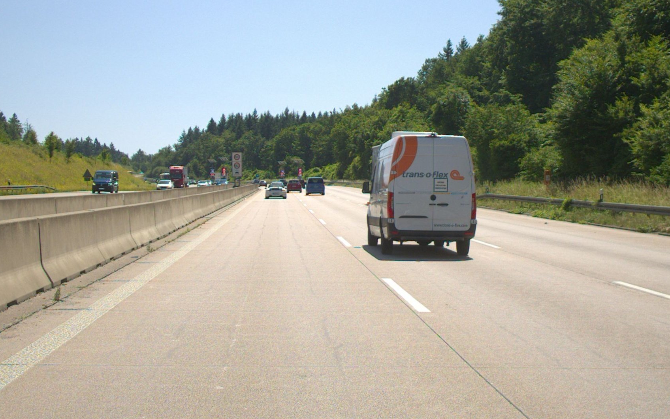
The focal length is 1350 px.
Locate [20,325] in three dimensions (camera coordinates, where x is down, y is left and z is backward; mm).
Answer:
(1277, 3496, -15012)

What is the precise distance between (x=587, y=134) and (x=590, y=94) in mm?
2697

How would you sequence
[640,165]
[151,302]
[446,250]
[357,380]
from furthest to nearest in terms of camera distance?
1. [640,165]
2. [446,250]
3. [151,302]
4. [357,380]

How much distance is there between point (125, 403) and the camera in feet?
32.2

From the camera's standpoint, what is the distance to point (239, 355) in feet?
41.9

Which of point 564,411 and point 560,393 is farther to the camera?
point 560,393

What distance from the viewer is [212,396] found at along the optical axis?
1014 centimetres

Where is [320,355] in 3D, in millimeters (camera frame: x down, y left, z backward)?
(1378, 137, -12918)

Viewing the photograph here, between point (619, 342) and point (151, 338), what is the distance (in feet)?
15.9

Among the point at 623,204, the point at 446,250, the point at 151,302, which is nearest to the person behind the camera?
the point at 151,302

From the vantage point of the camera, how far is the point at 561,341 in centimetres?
1428

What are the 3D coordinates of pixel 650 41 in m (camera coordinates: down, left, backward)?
(-9.30, -17.53, -75.39)

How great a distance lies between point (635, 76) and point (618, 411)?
66697mm

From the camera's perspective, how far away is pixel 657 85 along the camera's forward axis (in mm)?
72589

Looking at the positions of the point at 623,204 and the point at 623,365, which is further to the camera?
the point at 623,204

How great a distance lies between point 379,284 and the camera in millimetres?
21708

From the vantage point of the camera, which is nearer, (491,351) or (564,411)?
(564,411)

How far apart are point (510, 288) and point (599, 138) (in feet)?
185

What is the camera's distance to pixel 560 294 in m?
20.2

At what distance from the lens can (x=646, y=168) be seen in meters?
70.3

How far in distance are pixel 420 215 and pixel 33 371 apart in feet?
54.0

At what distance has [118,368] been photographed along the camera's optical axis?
11.7 metres

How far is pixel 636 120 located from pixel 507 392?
63.5 meters
